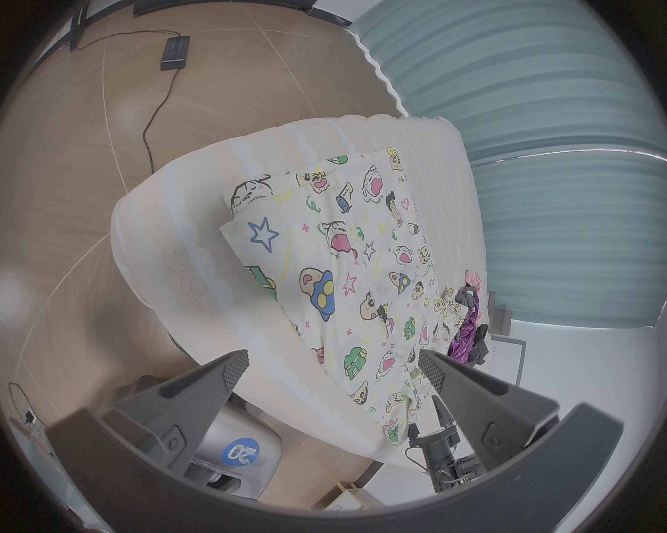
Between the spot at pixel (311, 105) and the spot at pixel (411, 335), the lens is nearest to the spot at pixel (411, 335).
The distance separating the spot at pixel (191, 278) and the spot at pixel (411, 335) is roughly 379 mm.
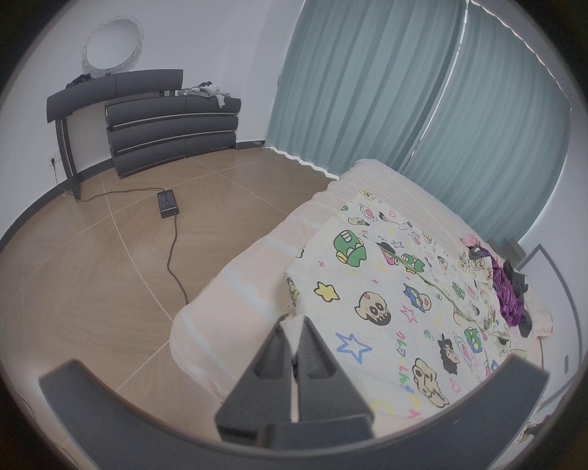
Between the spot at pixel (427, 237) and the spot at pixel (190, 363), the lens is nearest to the spot at pixel (190, 363).
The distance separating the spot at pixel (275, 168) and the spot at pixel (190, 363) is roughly 1579 mm.
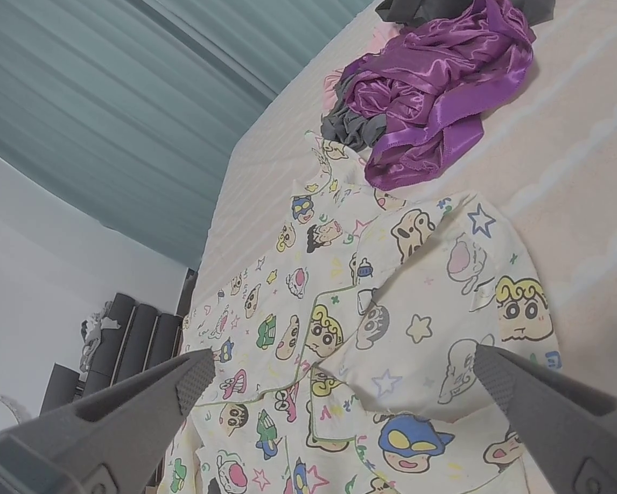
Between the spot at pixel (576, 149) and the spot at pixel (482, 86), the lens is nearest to the spot at pixel (576, 149).
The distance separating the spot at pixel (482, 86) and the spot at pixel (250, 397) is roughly 440 mm.
